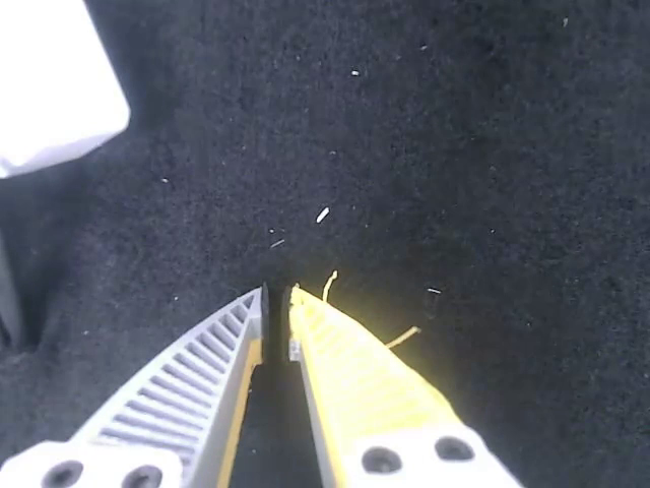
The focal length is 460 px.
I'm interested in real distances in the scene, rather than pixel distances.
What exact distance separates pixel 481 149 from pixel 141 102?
0.335 ft

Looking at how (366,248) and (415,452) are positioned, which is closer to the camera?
(415,452)

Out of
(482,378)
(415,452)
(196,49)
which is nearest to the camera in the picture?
(415,452)

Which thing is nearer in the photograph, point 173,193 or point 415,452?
point 415,452

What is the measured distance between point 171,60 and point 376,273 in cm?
8.6

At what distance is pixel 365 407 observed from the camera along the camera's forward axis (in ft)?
0.283

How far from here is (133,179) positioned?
0.134 m

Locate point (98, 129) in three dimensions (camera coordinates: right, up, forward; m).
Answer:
(-0.059, 0.029, 0.126)

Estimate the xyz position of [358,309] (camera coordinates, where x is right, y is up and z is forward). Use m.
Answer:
(0.014, -0.022, 0.144)

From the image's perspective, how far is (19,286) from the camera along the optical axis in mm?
132

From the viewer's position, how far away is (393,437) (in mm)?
76

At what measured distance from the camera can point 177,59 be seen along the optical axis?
0.426 feet

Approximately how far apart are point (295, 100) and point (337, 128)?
15 millimetres

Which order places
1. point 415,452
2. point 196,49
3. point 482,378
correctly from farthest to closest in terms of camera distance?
1. point 482,378
2. point 196,49
3. point 415,452

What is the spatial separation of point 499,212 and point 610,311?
5.2 cm

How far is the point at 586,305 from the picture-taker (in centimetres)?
15.3

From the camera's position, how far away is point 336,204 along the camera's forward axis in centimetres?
14.1

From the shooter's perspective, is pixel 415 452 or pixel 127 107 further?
pixel 127 107

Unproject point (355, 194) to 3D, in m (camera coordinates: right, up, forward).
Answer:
(0.013, 0.013, 0.142)

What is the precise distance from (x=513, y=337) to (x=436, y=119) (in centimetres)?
7.4

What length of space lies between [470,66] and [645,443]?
0.143m

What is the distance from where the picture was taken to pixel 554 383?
0.506 feet

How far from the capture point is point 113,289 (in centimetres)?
13.6
